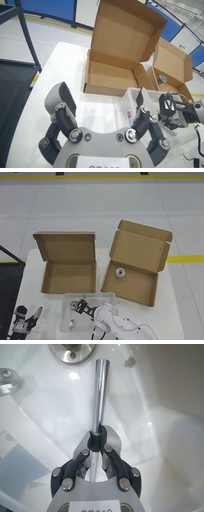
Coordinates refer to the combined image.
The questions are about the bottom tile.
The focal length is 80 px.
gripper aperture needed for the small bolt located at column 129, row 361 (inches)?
Probably around 0.5 in.

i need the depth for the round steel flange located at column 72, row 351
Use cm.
Roughly 7.9 cm from the viewpoint.

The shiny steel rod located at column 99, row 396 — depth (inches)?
I'd estimate 3.7 in.

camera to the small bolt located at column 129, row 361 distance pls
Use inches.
Somewhere near 3.4 in.

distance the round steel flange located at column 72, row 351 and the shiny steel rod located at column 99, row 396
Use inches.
Just about 2.3 in.

